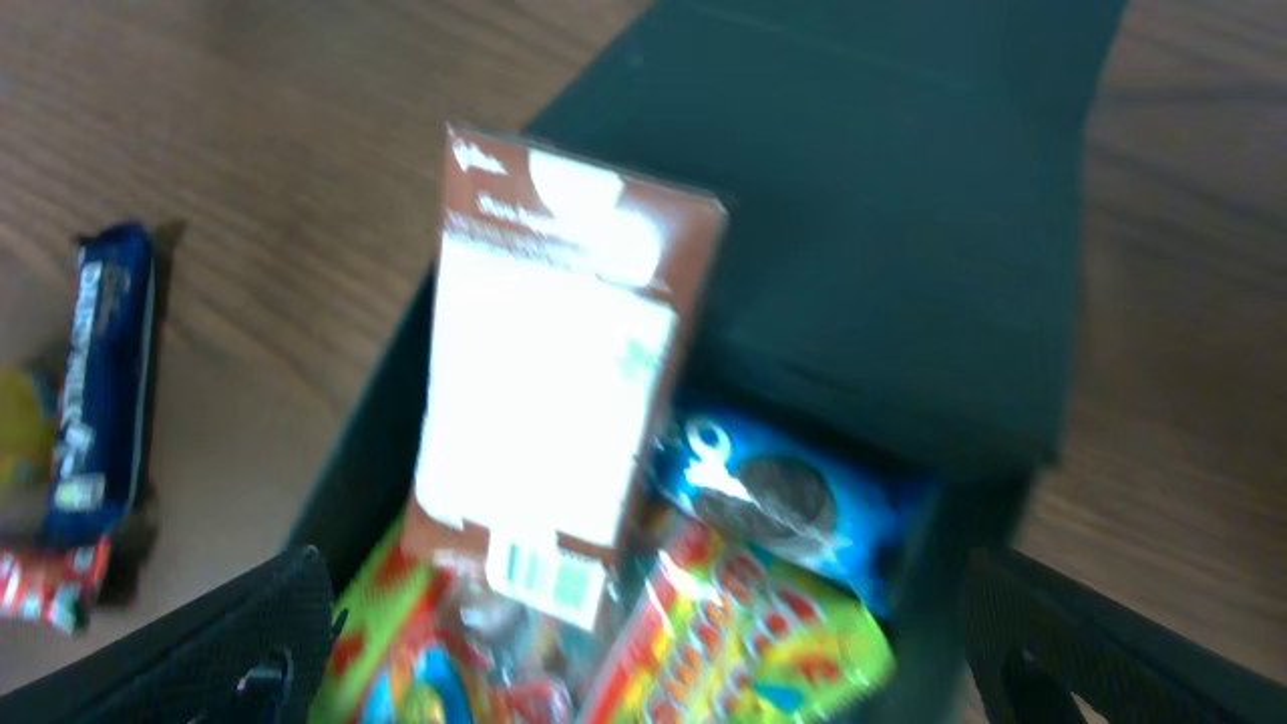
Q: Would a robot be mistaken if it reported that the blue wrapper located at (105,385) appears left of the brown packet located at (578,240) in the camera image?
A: no
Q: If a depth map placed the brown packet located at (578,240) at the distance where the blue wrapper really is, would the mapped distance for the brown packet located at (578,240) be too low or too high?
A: too high
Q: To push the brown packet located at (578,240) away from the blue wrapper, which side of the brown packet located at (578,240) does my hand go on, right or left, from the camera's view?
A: left
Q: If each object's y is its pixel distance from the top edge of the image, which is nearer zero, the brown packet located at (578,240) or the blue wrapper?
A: the brown packet
